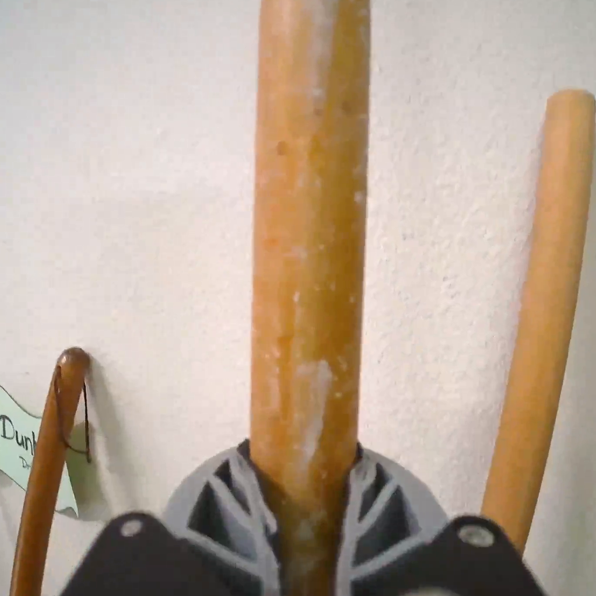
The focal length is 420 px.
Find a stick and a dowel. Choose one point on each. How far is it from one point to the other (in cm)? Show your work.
Stick: pixel (312, 204), depth ≈ 8.4 cm
Dowel: pixel (547, 297), depth ≈ 23.0 cm
Offset in the image plane ≈ 13.7 cm
Depth offset = 23.0 - 8.4 = 14.6 cm
Straight-line distance = √(offset in the image plane² + depth offset²) = √(13.7² + 14.6²) = 20.0 cm
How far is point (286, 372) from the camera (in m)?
0.087
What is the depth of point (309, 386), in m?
0.087
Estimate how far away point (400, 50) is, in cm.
27.8
